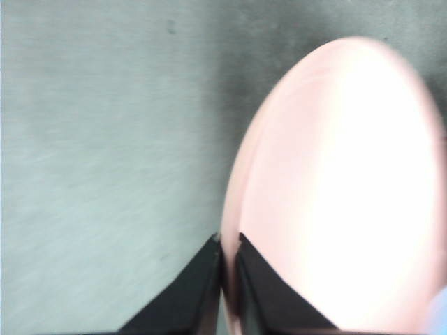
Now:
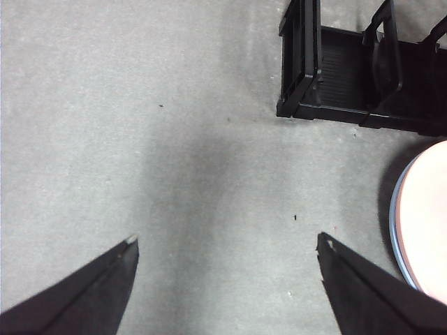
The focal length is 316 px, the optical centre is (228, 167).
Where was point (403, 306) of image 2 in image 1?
on the gripper
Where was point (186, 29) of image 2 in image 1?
[179, 164]
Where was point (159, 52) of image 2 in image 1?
[155, 197]
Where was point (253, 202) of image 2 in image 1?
out of view
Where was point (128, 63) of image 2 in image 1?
[126, 215]
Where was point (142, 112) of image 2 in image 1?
[146, 267]
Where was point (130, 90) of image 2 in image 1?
[132, 245]
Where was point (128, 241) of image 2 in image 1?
on the gripper
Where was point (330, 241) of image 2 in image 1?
on the gripper
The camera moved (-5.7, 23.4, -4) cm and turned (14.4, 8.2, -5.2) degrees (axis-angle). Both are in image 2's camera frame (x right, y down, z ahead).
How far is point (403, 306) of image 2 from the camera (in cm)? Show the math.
Match in image 1: it moves with the camera, so can't triangulate
Estimated depth ≈ 7.4 cm
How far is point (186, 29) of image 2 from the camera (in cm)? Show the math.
Match in image 1: (179, 164)
Lens distortion: small
With the camera's turn undone = (179, 164) rotated by (-14.4, -8.2, 5.2) degrees = (126, 239)
Disparity in y = 239 - 29 = 210 px
Pixels from centre = 239 - 167 = 72 px
Depth = (focal length * move down - pixels from centre * move ahead) / disparity = (316 * 23.4 - 72 * (-4)) / 210 = (7394.4 - (-288)) / 210 = 7682.4 / 210 = 36.6 cm
